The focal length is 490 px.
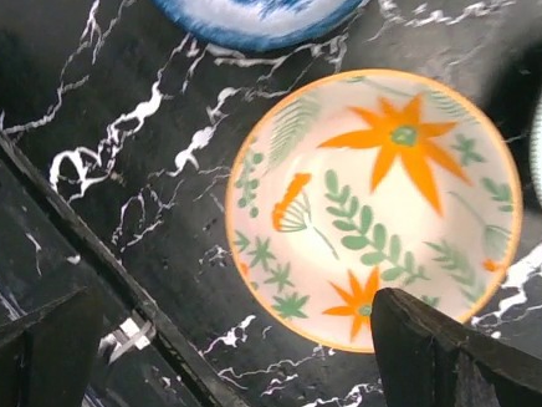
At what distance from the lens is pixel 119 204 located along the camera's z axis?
0.928 feet

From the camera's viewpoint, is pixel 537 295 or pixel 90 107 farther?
pixel 90 107

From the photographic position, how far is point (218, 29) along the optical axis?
20.7cm

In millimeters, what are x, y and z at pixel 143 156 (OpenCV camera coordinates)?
(-71, -26, 275)

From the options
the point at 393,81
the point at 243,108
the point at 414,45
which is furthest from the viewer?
the point at 243,108

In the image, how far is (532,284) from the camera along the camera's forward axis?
0.252m

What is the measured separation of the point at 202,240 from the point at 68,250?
0.087m

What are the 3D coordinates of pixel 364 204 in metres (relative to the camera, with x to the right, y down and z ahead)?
(0.047, 0.001, 0.248)

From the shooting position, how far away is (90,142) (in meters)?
0.279

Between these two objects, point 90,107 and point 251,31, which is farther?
point 90,107

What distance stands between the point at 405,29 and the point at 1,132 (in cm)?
23.1

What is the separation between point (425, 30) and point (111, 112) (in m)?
0.168

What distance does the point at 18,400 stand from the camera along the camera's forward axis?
0.300 ft

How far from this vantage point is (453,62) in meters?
0.239

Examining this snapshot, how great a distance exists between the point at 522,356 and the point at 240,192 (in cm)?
14.4

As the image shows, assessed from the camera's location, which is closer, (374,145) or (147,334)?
(374,145)

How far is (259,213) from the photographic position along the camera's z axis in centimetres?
23.0

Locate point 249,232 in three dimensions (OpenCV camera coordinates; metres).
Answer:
(-0.010, 0.013, 0.223)

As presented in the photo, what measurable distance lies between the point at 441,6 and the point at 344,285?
14.0 centimetres

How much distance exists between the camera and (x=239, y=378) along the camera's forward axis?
0.958 feet

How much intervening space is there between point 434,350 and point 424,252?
14.7 centimetres

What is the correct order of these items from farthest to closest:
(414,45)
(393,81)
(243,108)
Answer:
(243,108) → (414,45) → (393,81)

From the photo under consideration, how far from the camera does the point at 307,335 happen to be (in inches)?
8.63
